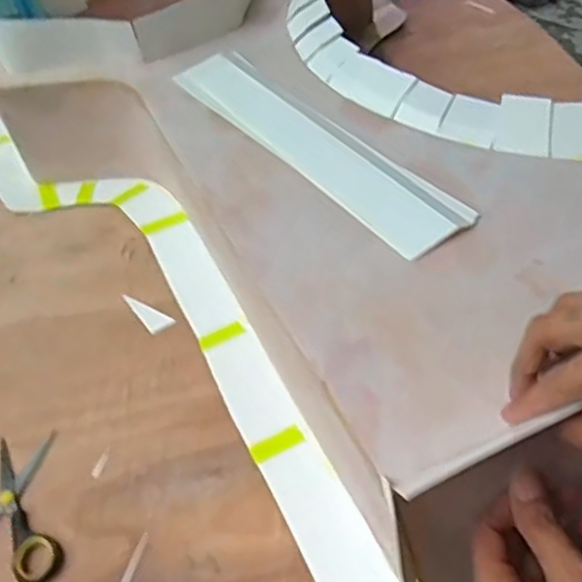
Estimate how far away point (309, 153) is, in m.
0.564
